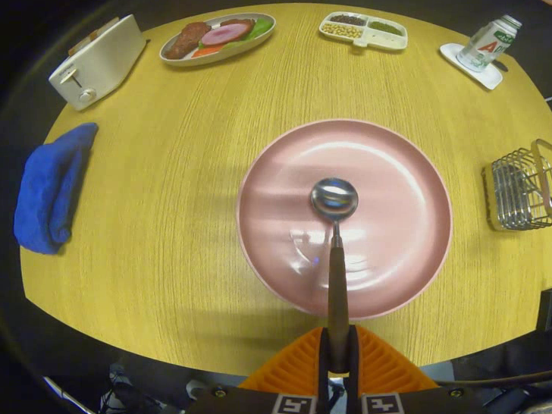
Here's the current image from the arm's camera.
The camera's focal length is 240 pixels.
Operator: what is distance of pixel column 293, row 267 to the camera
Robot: 21.3 cm
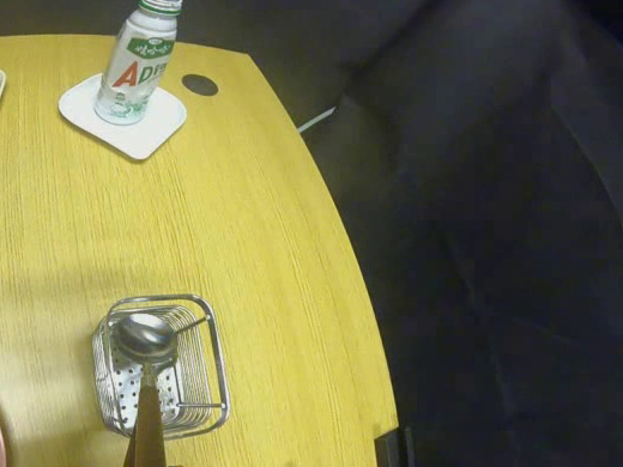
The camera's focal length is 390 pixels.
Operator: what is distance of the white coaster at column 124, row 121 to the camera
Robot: 40.8 cm
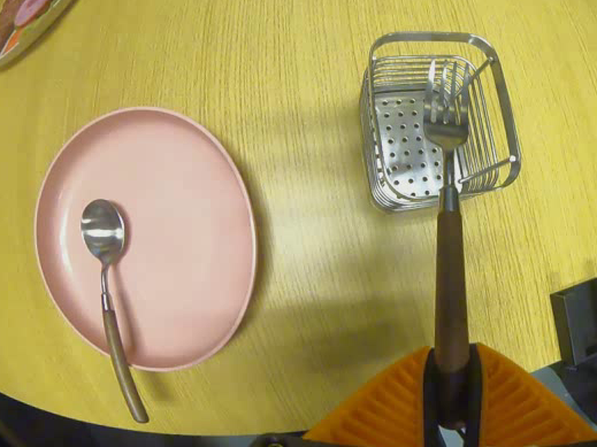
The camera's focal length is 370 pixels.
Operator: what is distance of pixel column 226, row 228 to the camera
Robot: 26.5 cm
